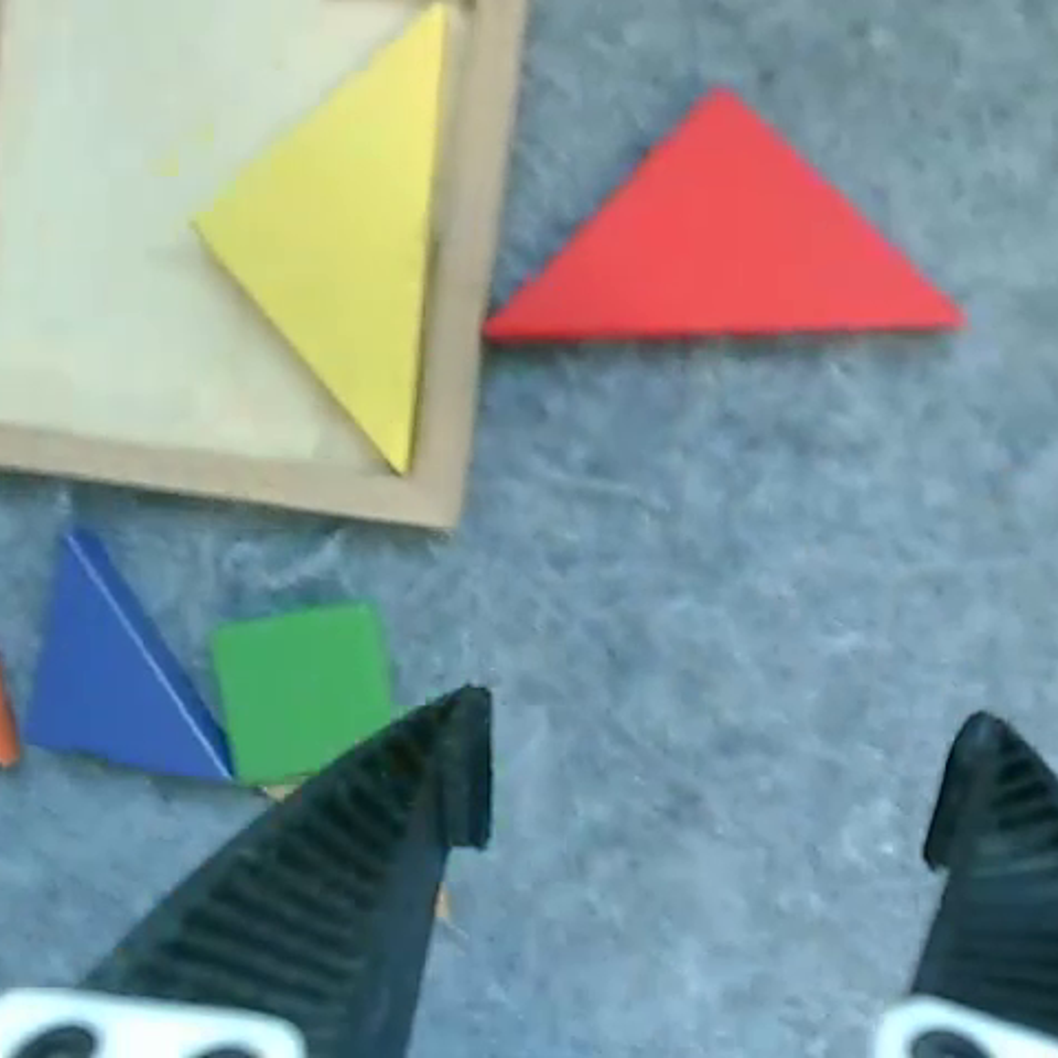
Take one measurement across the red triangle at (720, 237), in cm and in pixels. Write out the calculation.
Physical size ≈ 4.8 cm
Edges: (716, 91), (723, 333)
Apparent size = √((723 - 716)² + (333 - 91)²) = 242 px
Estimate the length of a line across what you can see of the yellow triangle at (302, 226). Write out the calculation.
Physical size ≈ 4.7 cm
Edges: (199, 218), (428, 237)
Apparent size = √((428 - 199)² + (237 - 218)²) = 230 px
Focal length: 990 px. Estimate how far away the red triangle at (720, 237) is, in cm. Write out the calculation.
Distance = focal length · physical size / apparent size = 990 · 4.8 / 242 = 19.6 cm
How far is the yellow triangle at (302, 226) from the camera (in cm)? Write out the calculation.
Distance = focal length · physical size / apparent size = 990 · 4.7 / 230 = 20.2 cm
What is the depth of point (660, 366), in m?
0.209
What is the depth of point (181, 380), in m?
0.213
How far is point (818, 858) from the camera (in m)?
0.212
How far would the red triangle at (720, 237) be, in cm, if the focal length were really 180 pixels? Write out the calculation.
Distance = focal length · physical size / apparent size = 180 · 4.8 / 242 = 3.6 cm
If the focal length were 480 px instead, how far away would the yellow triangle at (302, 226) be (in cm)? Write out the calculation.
Distance = focal length · physical size / apparent size = 480 · 4.7 / 230 = 9.8 cm
